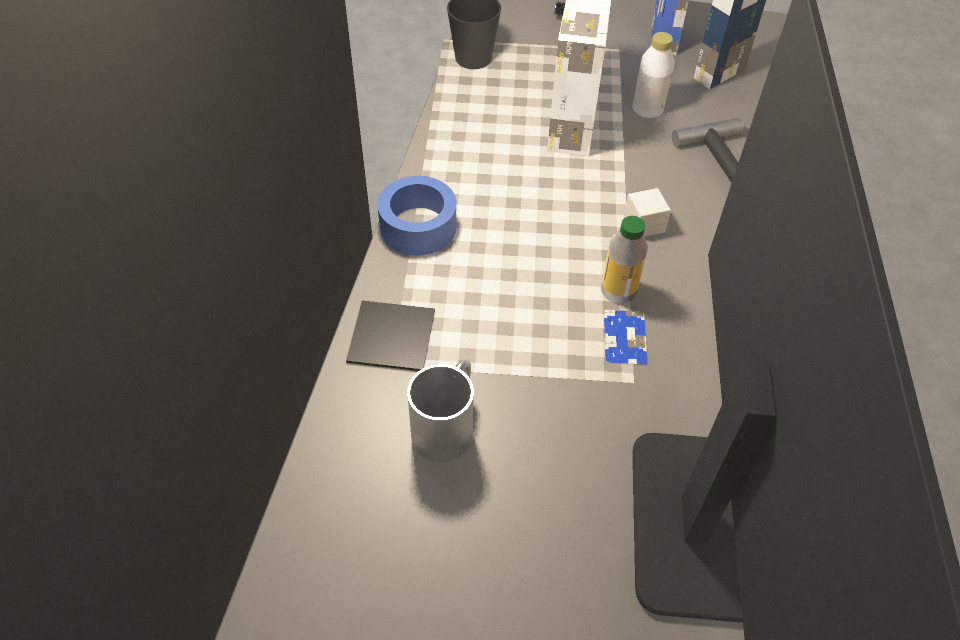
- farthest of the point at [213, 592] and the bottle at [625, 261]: the point at [213, 592]
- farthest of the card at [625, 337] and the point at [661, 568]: the card at [625, 337]
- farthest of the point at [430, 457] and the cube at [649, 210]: the cube at [649, 210]
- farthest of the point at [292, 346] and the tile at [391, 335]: the point at [292, 346]
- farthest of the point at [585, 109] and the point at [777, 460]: the point at [585, 109]
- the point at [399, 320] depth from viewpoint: 117 cm
